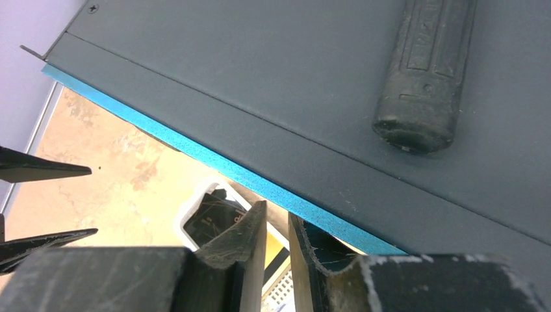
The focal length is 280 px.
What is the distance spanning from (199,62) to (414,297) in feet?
0.458

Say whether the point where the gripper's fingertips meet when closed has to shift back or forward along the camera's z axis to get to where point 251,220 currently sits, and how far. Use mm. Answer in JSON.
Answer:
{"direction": "back", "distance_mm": 39}

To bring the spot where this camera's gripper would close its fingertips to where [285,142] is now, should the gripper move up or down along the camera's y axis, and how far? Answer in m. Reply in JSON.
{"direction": "up", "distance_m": 0.034}

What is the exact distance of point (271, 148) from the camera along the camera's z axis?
0.399 ft

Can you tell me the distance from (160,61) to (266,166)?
3.26 inches

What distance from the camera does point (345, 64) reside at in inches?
4.89

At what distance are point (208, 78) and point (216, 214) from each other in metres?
0.293

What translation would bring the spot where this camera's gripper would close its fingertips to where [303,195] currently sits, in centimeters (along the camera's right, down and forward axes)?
(1.1, -1.2, -3.4)

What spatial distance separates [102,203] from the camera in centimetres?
50.2

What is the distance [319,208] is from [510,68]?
92 mm

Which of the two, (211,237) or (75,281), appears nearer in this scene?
(75,281)

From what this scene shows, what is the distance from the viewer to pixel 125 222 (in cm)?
48.2

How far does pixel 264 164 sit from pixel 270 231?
28.6 centimetres

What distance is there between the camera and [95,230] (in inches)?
12.05

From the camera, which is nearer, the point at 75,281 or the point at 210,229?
the point at 75,281

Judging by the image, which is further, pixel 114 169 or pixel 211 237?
pixel 114 169

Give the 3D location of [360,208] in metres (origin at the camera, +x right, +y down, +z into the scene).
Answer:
(0.030, 0.019, 0.108)

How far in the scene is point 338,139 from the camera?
116mm

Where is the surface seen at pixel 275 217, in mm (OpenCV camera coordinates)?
(-8, 82, 405)

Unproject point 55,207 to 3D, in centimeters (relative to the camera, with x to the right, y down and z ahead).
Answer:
(-43.1, 9.1, 53.3)

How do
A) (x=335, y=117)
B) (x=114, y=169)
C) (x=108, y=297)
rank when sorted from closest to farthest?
(x=108, y=297) → (x=335, y=117) → (x=114, y=169)

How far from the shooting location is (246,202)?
1.304ft

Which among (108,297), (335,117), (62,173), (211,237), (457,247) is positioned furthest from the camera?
(211,237)

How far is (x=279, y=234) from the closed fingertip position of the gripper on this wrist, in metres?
0.247

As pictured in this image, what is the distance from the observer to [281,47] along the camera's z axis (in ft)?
0.439

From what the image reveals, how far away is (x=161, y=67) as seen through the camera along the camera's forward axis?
0.478 feet

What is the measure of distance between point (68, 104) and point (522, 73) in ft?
2.328
